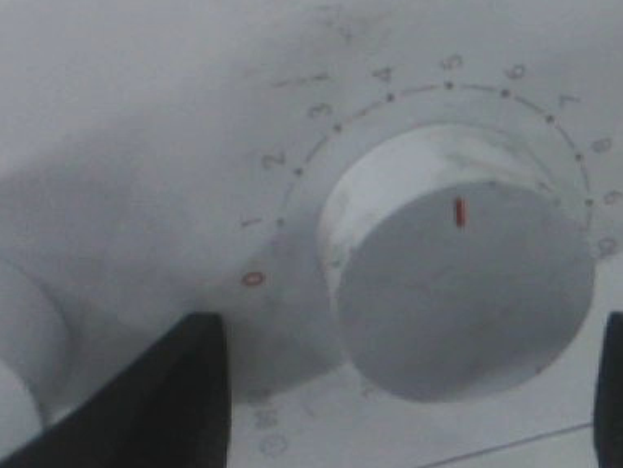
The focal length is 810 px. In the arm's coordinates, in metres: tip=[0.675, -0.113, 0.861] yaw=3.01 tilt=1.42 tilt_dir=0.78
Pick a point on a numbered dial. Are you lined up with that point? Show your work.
Numbered dial: at (457, 276)
Going straight down, the gripper lands at: (415, 371)
Gap right in the image ≈ -0.009 m (measured parallel to the ground, though from here the point appears right of the landing spot)
Gap up in the image ≈ 0.018 m
Image right, in the arm's axes = (cos(yaw), sin(yaw)) = (cos(3.01), sin(3.01)) = (-0.991, 0.131)
Image up, in the arm's axes = (-sin(yaw), cos(yaw)) = (-0.131, -0.991)
Move = gap right × image right + gap up × image up = -0.009 × (-0.991, 0.131) + 0.018 × (-0.131, -0.991) = (0.007, -0.019) m
Target = tip + move = (0.675, -0.113) + (0.007, -0.019) = (0.682, -0.132) m
Length of the move = √(0.007² + (-0.019)²) = 0.02025 m
Lined up (within 0.02 m)? 0.02025 ≥ 0.02, so no
